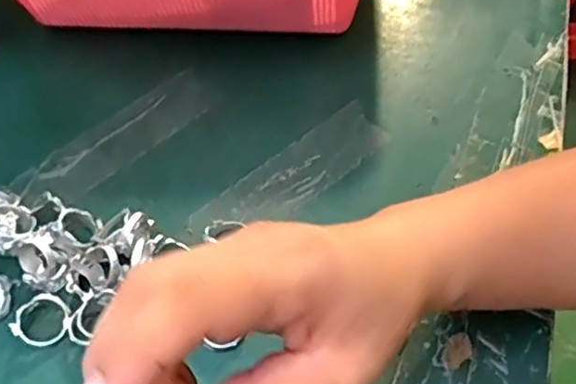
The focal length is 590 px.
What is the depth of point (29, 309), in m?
0.304
